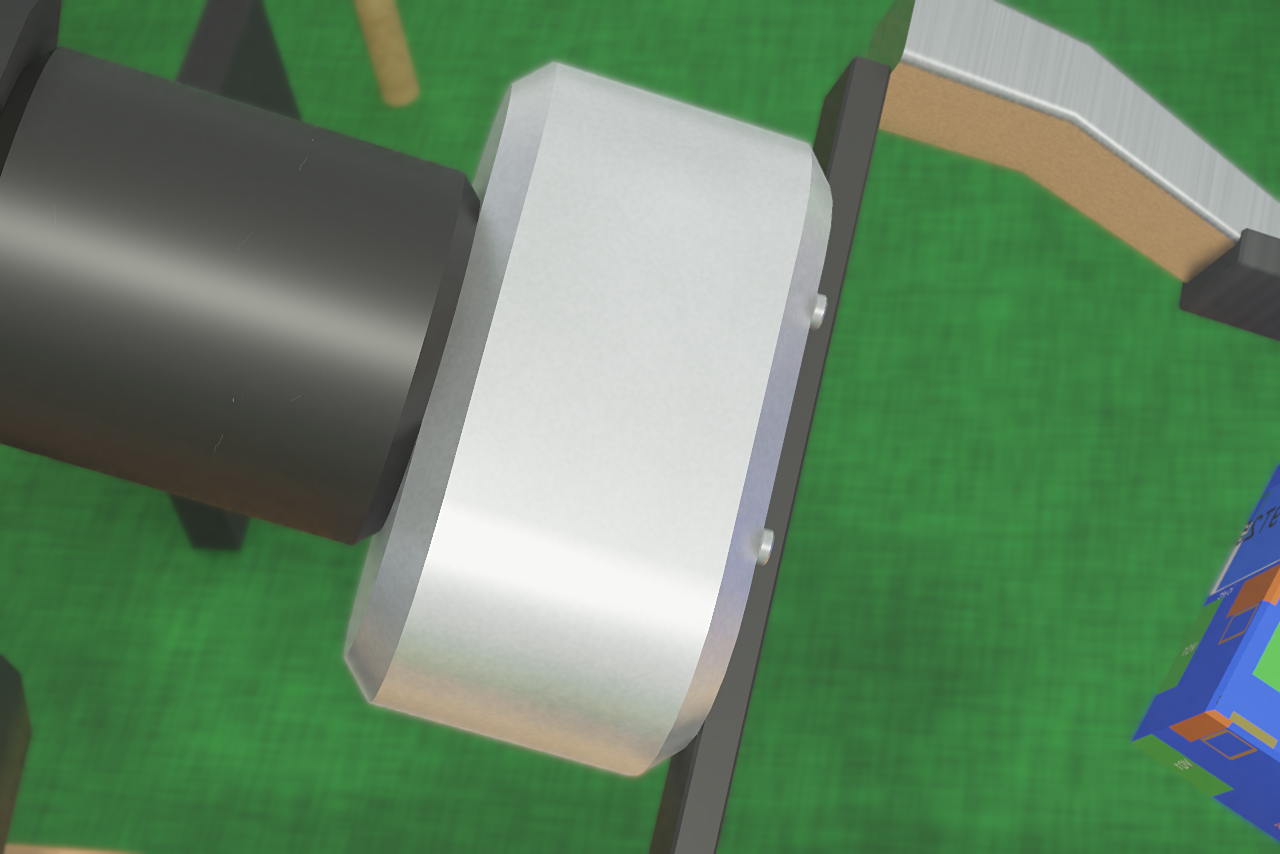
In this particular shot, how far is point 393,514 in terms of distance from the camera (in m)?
0.330

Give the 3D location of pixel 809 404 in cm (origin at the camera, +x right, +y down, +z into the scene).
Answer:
(2.3, -0.3, 35.4)

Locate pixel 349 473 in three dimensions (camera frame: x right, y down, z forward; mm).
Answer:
(-37, 6, 329)

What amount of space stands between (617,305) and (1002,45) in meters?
0.078

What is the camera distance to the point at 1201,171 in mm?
376

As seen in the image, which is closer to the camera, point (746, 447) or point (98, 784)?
point (746, 447)

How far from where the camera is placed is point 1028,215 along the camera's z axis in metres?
1.759

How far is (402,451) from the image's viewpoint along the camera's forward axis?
0.329 m

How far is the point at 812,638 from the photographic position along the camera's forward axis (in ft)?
5.116

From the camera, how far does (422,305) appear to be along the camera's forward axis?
0.325m

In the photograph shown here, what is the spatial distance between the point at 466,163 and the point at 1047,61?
151.7 cm

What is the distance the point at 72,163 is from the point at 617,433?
76 millimetres

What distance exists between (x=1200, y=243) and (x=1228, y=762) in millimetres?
77

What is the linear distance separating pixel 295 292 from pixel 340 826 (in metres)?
1.233

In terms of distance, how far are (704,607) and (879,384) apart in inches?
53.72

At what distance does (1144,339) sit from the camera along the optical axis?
5.491 ft

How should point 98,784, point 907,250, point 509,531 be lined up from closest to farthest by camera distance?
point 509,531 → point 98,784 → point 907,250

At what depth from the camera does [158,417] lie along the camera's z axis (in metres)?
0.326

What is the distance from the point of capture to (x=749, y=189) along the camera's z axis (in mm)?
344

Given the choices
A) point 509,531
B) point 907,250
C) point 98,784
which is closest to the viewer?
point 509,531

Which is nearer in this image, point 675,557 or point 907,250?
point 675,557

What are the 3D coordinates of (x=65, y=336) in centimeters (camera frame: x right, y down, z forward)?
(-7.1, -1.1, 32.0)
